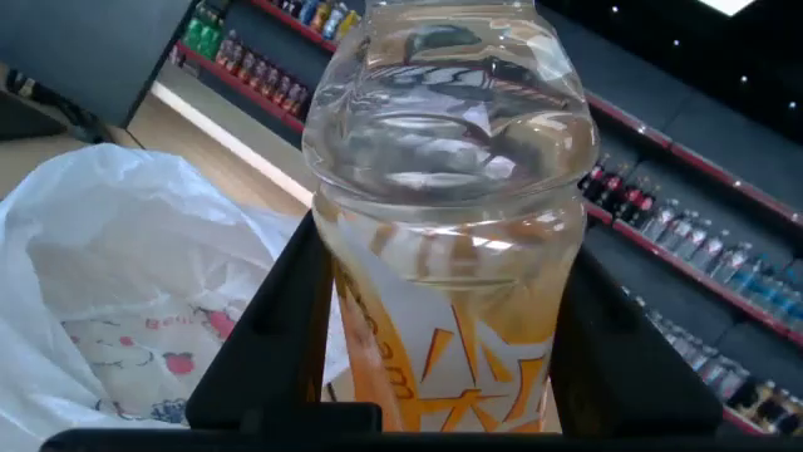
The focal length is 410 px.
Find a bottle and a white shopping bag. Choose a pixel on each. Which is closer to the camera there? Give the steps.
Bottle: at (712, 246), depth ≈ 172.1 cm
White shopping bag: at (138, 256), depth ≈ 48.7 cm
Depths: 48.7 < 172.1
Closer to the camera: white shopping bag
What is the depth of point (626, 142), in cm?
179.5
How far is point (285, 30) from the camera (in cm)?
204.7
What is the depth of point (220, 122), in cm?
55.2
